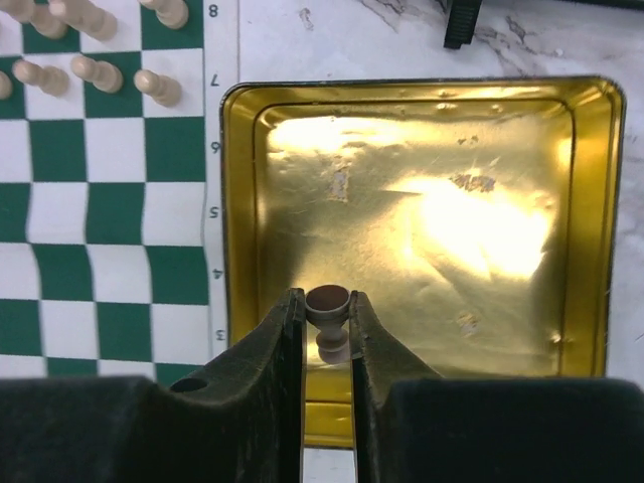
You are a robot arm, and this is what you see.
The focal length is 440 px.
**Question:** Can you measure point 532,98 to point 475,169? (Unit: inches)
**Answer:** 1.8 inches.

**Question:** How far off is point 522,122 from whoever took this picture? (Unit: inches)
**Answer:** 8.7 inches.

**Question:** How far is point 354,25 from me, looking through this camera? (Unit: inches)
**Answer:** 9.2 inches.

